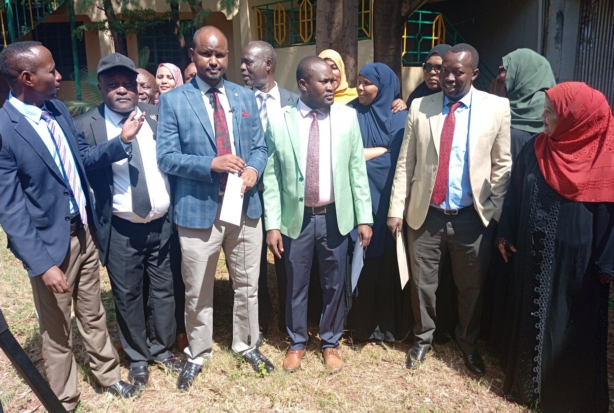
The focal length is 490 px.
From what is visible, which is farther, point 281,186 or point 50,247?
point 281,186

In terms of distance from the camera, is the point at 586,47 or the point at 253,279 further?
the point at 586,47

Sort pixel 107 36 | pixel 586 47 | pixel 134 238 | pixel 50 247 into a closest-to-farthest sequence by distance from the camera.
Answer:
1. pixel 50 247
2. pixel 134 238
3. pixel 586 47
4. pixel 107 36

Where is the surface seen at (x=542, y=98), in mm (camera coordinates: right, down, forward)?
(1704, -779, 3555)

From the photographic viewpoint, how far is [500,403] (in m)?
3.15

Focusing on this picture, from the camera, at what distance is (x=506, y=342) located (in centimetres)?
339

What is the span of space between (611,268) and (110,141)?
3015mm

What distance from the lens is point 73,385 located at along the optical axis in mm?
3082

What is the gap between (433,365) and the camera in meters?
3.59

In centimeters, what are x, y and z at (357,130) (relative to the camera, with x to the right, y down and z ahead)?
(36, -53, 345)

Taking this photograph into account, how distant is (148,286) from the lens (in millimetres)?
3709

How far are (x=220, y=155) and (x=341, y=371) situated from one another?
176 cm

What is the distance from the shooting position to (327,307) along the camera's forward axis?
3.60 meters

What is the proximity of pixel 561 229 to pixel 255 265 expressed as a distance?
6.46 ft

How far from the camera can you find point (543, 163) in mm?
2969

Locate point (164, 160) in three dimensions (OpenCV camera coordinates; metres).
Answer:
(-0.89, -0.28, 3.06)

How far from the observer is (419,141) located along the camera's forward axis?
134 inches

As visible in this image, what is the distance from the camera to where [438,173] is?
10.9 feet

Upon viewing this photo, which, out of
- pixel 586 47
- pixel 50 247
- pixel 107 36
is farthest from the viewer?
pixel 107 36

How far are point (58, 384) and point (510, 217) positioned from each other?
9.97 feet

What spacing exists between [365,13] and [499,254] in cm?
742

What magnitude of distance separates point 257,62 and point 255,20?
754 cm

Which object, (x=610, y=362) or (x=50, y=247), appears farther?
(x=610, y=362)
